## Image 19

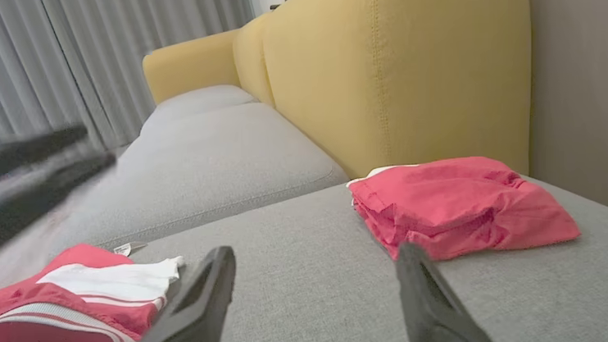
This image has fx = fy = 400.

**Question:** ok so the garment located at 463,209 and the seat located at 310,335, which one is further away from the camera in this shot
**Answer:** Between the garment located at 463,209 and the seat located at 310,335, the more distant from the lens is the garment.

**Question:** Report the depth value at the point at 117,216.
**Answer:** Measured from the camera, the point at 117,216 is 27.4 in away.

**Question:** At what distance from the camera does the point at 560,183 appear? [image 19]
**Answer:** From the lens, the point at 560,183 is about 28.9 in away.

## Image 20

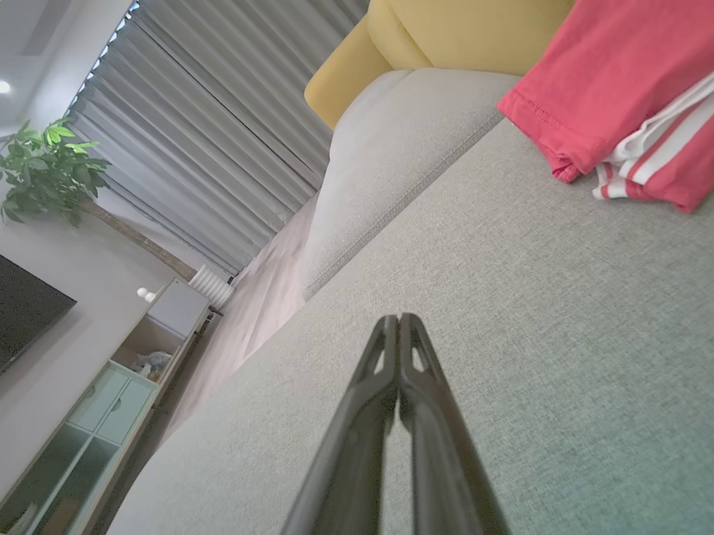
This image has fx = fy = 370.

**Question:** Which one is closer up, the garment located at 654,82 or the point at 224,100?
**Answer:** Of the garment located at 654,82 and the point at 224,100, the shallower in depth is the garment located at 654,82.

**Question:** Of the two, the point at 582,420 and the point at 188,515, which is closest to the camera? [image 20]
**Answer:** Of the point at 582,420 and the point at 188,515, the lower depth value goes to the point at 582,420.

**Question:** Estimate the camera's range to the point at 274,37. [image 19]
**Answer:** The point at 274,37 sits 55.3 in from the camera.

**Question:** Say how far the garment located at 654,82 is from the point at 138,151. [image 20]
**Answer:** A straight line from the garment located at 654,82 to the point at 138,151 would be 169.0 in long.

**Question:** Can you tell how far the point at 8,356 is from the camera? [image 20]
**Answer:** The distance between the lens and the point at 8,356 is 83.5 in.

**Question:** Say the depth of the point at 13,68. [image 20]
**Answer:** From the lens, the point at 13,68 is about 121.0 in away.

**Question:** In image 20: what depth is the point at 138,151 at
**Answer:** The point at 138,151 lies at roughly 146.4 in from the camera.

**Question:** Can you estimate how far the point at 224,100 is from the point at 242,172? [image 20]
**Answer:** The estimated distance from the point at 224,100 to the point at 242,172 is 25.2 in.

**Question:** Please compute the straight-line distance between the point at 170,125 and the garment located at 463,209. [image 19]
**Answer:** The actual distance between the point at 170,125 and the garment located at 463,209 is close to 51.7 in.

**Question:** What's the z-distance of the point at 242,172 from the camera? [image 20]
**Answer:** The depth of the point at 242,172 is 149.9 in.

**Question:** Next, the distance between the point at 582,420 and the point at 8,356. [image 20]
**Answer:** distance from the point at 582,420 to the point at 8,356 is roughly 113.2 in

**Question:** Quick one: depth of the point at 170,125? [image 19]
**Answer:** Relative to the camera, the point at 170,125 sits at a depth of 57.9 in.

